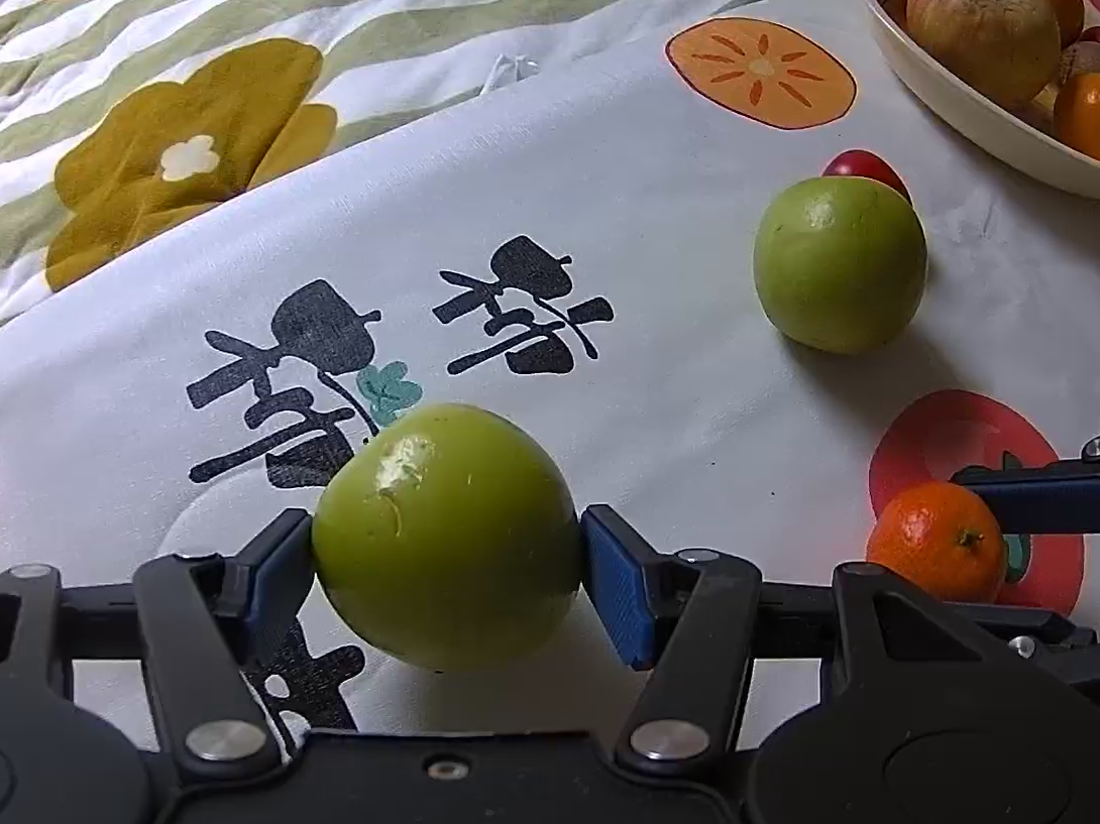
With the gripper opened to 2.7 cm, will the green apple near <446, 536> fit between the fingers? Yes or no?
No.
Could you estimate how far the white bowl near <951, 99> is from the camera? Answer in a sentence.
It's about 24.5 cm away.
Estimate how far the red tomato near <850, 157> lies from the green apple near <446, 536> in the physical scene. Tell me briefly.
20.0 cm or so.
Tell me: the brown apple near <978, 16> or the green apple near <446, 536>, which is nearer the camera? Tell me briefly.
The green apple.
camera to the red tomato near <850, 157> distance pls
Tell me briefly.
Looks like 22.9 cm.
